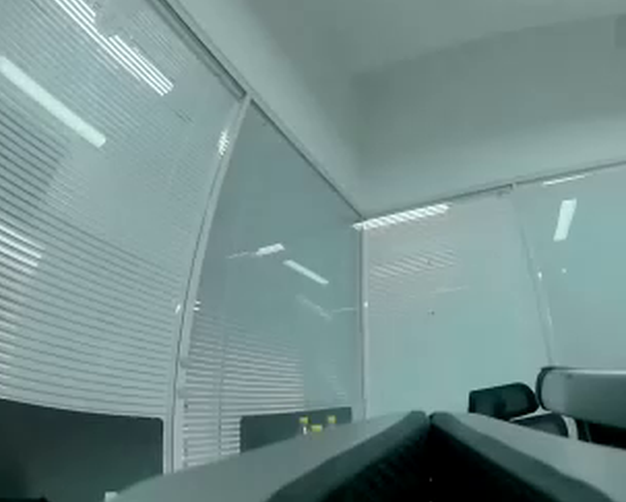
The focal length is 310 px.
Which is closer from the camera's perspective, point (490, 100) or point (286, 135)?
point (286, 135)

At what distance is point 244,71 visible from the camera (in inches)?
57.02

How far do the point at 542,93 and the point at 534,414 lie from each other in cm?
228.9

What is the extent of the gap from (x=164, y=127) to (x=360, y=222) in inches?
59.94

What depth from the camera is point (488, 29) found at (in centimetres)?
201.4

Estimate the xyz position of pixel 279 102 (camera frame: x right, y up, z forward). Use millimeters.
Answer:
(-212, 797, 1675)

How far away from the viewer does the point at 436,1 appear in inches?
74.98

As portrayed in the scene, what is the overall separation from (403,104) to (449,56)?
675 mm

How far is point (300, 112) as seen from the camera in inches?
72.49

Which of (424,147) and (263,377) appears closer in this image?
(263,377)

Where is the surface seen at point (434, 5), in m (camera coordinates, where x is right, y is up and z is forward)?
(0.790, 1.949, 1.940)

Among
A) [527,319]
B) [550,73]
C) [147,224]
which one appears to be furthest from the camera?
[550,73]

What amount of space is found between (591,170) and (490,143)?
2.493 feet

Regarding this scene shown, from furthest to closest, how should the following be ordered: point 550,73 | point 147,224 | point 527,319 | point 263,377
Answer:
point 550,73, point 527,319, point 263,377, point 147,224

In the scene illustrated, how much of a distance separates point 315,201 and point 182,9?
1149mm

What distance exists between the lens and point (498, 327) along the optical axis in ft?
4.98

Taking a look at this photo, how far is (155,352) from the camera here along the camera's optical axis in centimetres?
93.3

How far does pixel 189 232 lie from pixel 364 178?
5.251ft

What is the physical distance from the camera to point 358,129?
2573 mm

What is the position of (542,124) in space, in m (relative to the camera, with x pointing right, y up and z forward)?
(1.582, 0.958, 1.737)

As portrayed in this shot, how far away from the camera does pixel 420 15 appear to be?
2.04 metres

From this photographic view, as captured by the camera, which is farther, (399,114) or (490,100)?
(399,114)

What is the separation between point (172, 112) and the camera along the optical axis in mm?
1137
